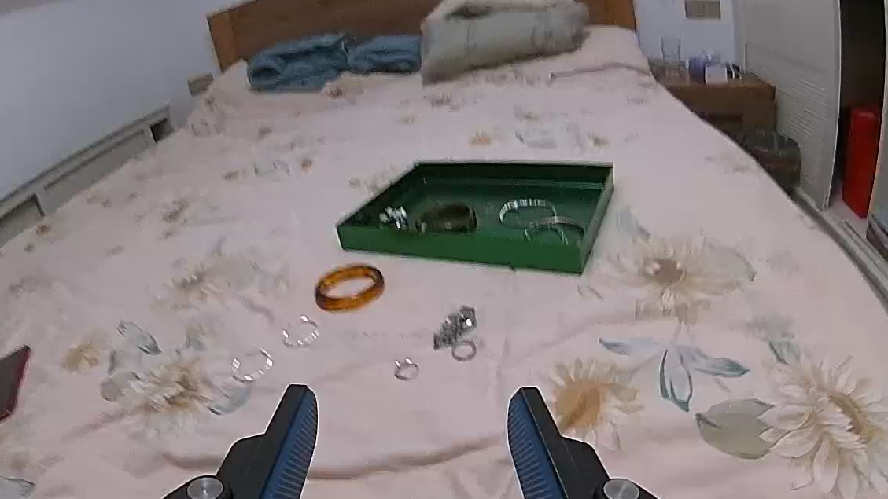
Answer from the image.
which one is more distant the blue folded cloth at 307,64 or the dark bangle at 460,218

blue folded cloth

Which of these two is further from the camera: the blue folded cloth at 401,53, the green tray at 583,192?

blue folded cloth

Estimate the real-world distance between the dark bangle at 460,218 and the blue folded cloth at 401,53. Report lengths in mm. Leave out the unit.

1215

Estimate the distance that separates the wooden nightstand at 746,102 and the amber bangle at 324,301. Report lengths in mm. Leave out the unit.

1653

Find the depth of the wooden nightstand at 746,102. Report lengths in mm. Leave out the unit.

1345

